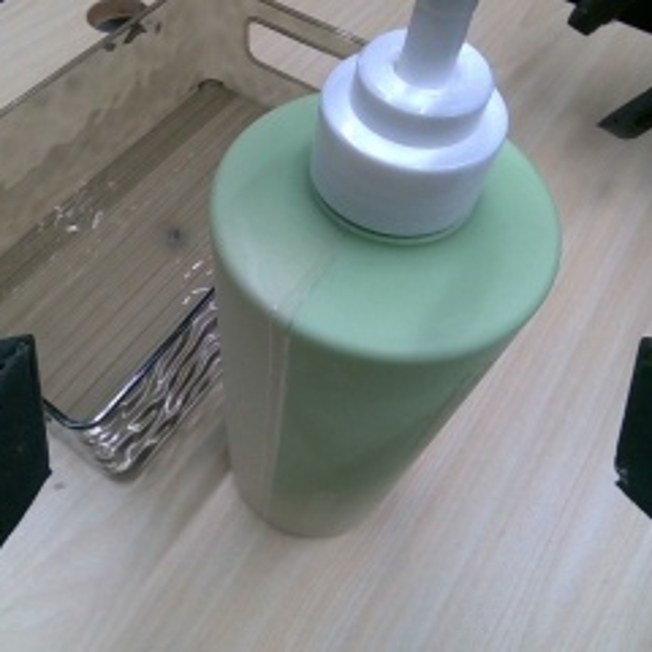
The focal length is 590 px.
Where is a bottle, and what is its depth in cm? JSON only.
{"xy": [387, 229], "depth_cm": 11.8}
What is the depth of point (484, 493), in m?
0.283
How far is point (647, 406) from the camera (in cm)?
8.3
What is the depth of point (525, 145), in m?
0.406
